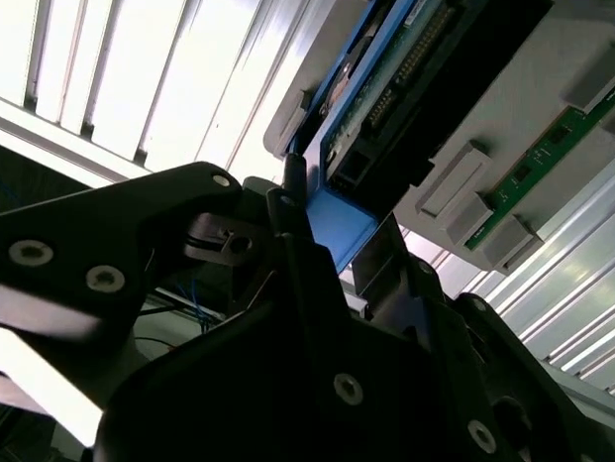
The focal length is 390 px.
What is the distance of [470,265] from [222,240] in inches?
10.35

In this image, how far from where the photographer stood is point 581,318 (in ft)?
1.109

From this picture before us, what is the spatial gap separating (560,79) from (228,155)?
0.215 meters

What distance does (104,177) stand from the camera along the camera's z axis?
11.45 inches

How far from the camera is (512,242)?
27.3 cm

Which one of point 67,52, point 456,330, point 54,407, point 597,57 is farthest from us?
point 67,52

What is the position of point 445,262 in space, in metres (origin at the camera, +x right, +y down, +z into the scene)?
(0.111, 0.025, 0.316)

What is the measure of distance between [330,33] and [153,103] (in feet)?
0.414

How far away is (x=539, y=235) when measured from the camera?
29.7cm

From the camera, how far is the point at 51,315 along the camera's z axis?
62 millimetres

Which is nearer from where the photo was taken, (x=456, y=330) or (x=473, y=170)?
(x=456, y=330)

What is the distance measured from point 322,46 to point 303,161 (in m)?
0.120

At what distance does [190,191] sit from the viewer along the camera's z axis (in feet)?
0.312

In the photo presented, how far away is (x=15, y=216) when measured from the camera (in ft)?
0.228

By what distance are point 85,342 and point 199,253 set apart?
4.0 centimetres

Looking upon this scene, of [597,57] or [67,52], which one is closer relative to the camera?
[597,57]

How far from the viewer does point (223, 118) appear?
0.265 metres

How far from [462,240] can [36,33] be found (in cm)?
30.8

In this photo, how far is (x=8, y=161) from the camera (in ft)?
3.934

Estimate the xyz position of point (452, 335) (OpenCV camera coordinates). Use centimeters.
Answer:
(3.3, 2.4, 8.9)

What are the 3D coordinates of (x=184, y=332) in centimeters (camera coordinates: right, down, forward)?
(-42.1, 34.8, 133.6)

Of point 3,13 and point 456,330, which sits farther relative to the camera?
point 3,13

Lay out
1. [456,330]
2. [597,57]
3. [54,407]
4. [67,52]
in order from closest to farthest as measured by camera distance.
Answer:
[54,407] < [456,330] < [597,57] < [67,52]
